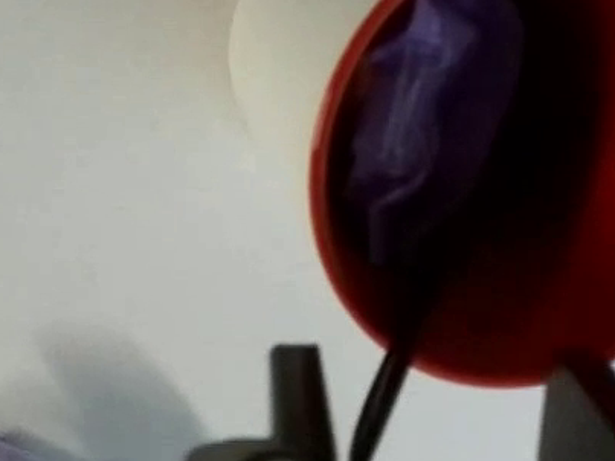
The image puts the spot at (418, 43) at a depth of twenty-two centimetres.
By my estimate, the spot at (455, 98) is twenty-three centimetres from the camera.
Seen from the camera, the spot at (249, 322) lies at a depth of thirty-two centimetres.
Along the camera's viewing axis, the spot at (25, 3) is twenty-seven centimetres out.
Of the spot at (125, 144) and the spot at (290, 45), the one with the larger depth is the spot at (125, 144).
The range from the camera to the spot at (536, 272) is twenty-four centimetres.
